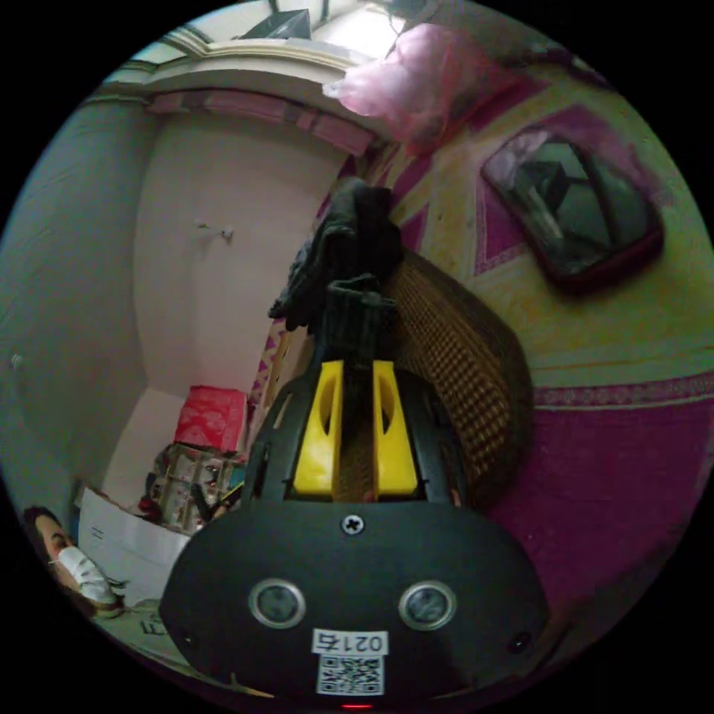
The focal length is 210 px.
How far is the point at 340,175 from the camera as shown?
5.041 feet
